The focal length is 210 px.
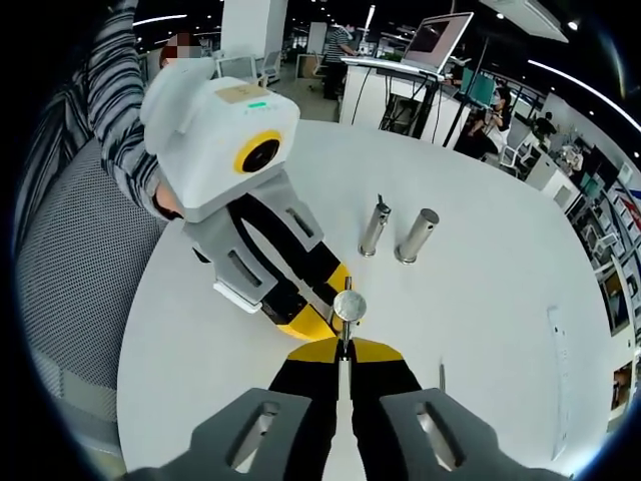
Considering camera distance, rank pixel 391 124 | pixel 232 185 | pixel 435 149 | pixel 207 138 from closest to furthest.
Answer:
pixel 207 138, pixel 232 185, pixel 435 149, pixel 391 124

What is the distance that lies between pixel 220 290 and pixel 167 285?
4.79 inches

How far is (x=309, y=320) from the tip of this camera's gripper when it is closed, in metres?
0.024

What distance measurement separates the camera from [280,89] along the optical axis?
317.8cm

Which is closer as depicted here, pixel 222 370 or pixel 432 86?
pixel 222 370

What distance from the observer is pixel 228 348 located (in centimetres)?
14.6

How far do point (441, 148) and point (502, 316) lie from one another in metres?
0.419

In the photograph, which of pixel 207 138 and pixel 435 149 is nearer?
pixel 207 138

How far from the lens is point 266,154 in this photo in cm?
9.4

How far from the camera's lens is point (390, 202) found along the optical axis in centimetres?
27.8

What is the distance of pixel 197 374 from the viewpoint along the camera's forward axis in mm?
125

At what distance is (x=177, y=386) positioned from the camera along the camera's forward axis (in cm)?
11.3

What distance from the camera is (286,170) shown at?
293 mm

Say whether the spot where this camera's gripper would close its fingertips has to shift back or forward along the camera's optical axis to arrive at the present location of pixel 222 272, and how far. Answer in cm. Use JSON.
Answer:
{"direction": "back", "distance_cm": 1.8}

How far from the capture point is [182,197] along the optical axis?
3.16 inches

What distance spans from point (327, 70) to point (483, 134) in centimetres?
265.9

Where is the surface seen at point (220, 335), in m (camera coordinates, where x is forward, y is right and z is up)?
(0.151, -0.096, -0.077)

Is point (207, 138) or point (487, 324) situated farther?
point (487, 324)

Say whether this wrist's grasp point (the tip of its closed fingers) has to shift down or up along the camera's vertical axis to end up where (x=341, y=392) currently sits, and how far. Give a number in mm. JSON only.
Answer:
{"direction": "down", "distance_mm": 54}

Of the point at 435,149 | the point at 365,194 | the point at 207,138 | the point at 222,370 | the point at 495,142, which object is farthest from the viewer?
the point at 495,142

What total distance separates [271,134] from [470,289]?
0.249m

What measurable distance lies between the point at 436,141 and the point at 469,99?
24.07 inches

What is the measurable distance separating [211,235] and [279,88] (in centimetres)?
448.9

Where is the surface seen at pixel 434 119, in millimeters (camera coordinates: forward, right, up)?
(1524, 912, 1135)

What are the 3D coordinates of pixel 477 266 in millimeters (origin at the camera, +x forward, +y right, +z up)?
(232, 188, -28)

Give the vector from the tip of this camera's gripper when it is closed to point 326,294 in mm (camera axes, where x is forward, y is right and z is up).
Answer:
(22, -9, 27)

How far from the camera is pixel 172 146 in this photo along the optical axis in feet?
0.234
